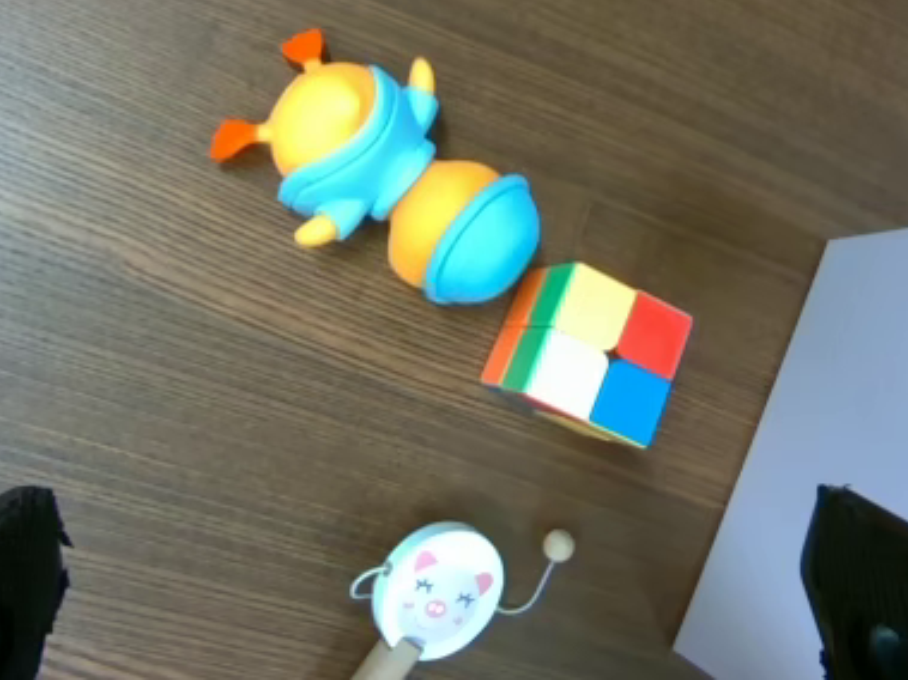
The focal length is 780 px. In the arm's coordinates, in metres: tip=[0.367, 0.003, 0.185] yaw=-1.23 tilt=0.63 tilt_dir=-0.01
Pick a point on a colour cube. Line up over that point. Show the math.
Colour cube: at (588, 350)
Spot straight below the gripper: (301, 408)
Gap right in the image: about 0.092 m
Gap up in the image: about 0.023 m
Image right, in the arm's axes = (cos(yaw), sin(yaw)) = (cos(-1.23), sin(-1.23)) = (0.334, -0.942)
Image up, in the arm's axes = (-sin(yaw), cos(yaw)) = (0.942, 0.334)
Move = gap right * image right + gap up * image up = 0.092 * (0.334, -0.942) + 0.023 * (0.942, 0.334) = (0.052, -0.079) m
Target = tip + move = (0.367, 0.003) + (0.052, -0.079) = (0.419, -0.076) m
Length of the move = sqrt(0.052^2 + (-0.079)^2) = 0.095 m
Lined up before the move (within 0.02 m)? 0.095 >= 0.02, so no
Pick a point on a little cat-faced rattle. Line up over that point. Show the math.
Little cat-faced rattle: at (434, 590)
Spot straight below the gripper: (301, 408)
Gap right in the image: about 0.047 m
Gap up in the image: about -0.061 m
Image right, in the arm's axes = (cos(yaw), sin(yaw)) = (cos(-1.23), sin(-1.23)) = (0.334, -0.942)
Image up, in the arm's axes = (-sin(yaw), cos(yaw)) = (0.942, 0.334)
Move = gap right * image right + gap up * image up = 0.047 * (0.334, -0.942) + (-0.061) * (0.942, 0.334) = (-0.042, -0.065) m
Target = tip + move = (0.367, 0.003) + (-0.042, -0.065) = (0.325, -0.062) m
Length of the move = sqrt((-0.042)^2 + (-0.065)^2) = 0.077 m
Lined up before the move (within 0.02 m)? 0.077 >= 0.02, so no
